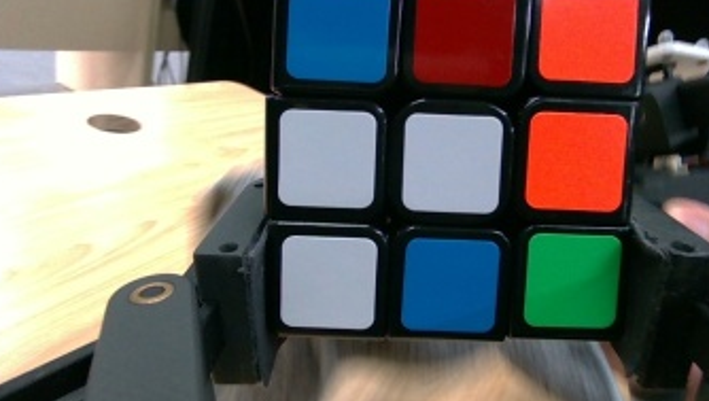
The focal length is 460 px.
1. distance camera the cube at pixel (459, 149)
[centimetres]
It's 7.7 centimetres away.
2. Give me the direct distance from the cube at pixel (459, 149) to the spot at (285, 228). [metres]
I'd say 0.033 metres.
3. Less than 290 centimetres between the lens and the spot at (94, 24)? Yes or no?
yes
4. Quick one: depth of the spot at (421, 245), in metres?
0.080 metres or so.
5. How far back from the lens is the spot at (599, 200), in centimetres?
Roughly 7.6 centimetres.
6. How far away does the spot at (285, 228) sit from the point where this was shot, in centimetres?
I'd estimate 8.3 centimetres.
